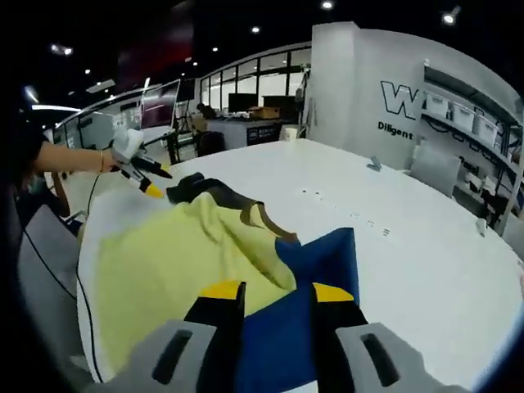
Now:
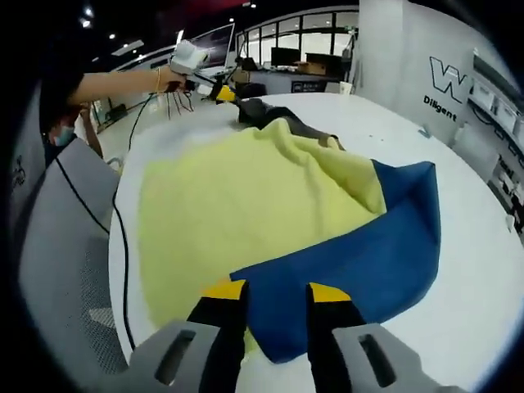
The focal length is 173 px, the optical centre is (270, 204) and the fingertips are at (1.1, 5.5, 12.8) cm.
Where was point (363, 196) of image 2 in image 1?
[272, 274]
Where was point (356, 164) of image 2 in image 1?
[262, 246]
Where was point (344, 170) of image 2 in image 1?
[253, 250]
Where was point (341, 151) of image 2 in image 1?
[256, 226]
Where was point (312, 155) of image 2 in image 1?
[227, 233]
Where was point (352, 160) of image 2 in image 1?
[259, 241]
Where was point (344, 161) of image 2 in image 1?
[253, 241]
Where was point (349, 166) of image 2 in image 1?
[257, 246]
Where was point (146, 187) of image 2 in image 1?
[101, 257]
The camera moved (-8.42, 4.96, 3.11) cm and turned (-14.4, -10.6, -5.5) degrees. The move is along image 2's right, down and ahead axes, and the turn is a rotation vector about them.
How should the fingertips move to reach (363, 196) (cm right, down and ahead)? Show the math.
Match in image 1: (272, 274)
Lens distortion: too large to triangulate
Estimated depth ≈ 20.7 cm
Right of the camera ≈ 12.4 cm
Down from the camera ≈ -1.1 cm
From the fingertips = (right, down, depth) - fingertips = (12.4, -1.1, 20.7) - (1.1, 5.5, 12.8) = (11.3, -6.6, 7.9) cm
Between the fingers? no
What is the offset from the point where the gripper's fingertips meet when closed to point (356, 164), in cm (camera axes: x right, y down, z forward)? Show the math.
Match in image 1: (262, 246)
Lens distortion: too large to triangulate
Estimated depth ≈ 20.9 cm
Right of the camera ≈ 11.5 cm
Down from the camera ≈ -5.3 cm
From the fingertips = (right, down, depth) - fingertips = (11.5, -5.3, 20.9) - (1.1, 5.5, 12.8) = (10.4, -10.8, 8.1) cm
Between the fingers? no
